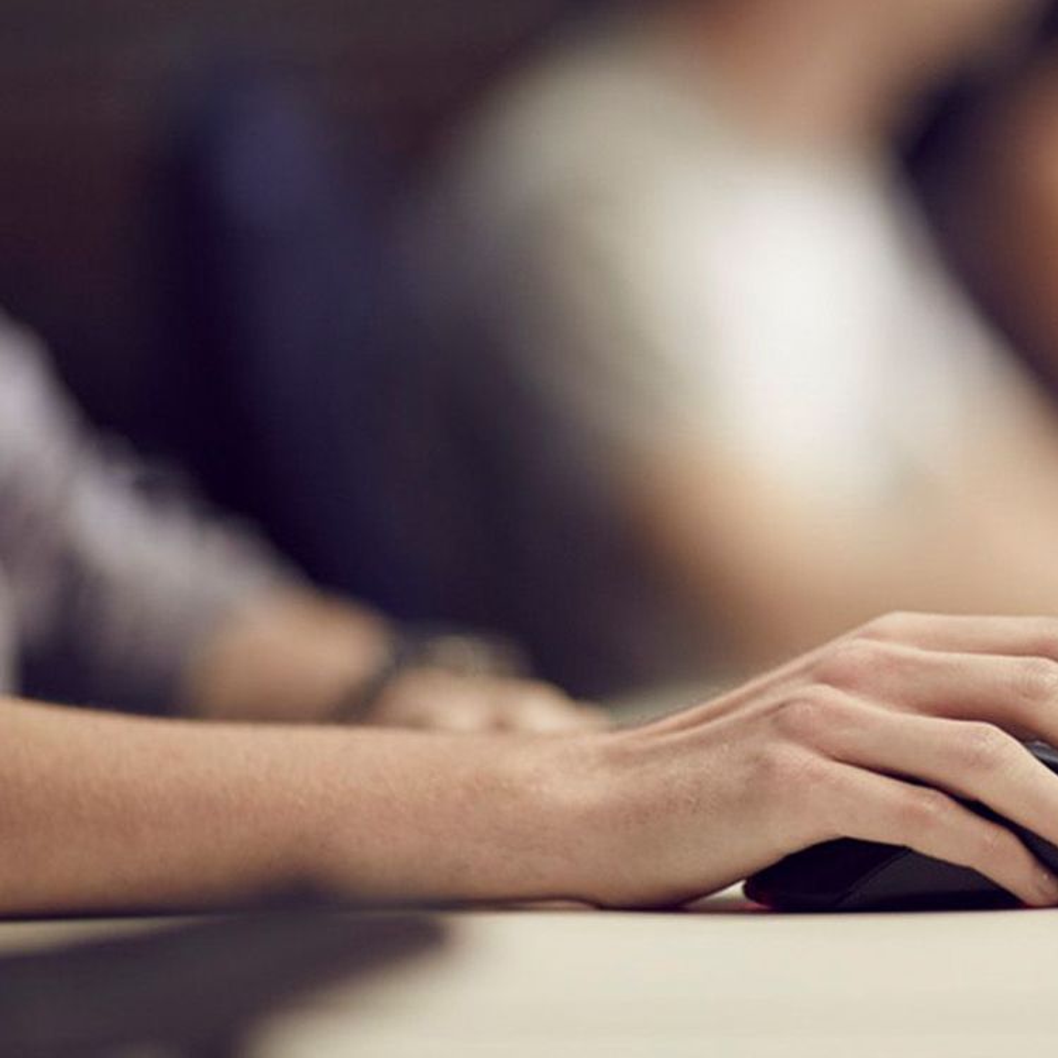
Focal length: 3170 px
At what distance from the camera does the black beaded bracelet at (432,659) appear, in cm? The distance between the camera and the black beaded bracelet at (432,659) comes out to 104.2 centimetres.
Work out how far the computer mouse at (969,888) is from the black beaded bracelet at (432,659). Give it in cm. Between the computer mouse at (969,888) and the black beaded bracelet at (432,659), the distance is 35.6 centimetres.
